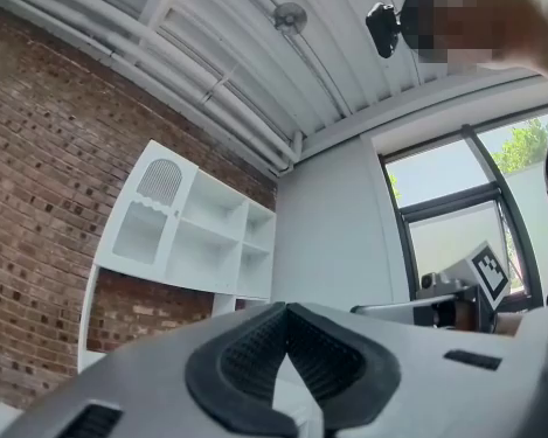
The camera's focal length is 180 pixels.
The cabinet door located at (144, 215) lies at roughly 0.77 meters from the camera.
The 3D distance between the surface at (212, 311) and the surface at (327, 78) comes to 2.05 meters.
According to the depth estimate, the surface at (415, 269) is 1.04 meters from the camera.
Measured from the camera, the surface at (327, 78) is 1.23 meters away.
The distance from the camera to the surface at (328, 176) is 1.59 meters.
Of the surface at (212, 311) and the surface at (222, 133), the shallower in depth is the surface at (212, 311).
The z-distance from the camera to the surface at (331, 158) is 1.66 meters.
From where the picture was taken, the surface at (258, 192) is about 1.81 meters away.
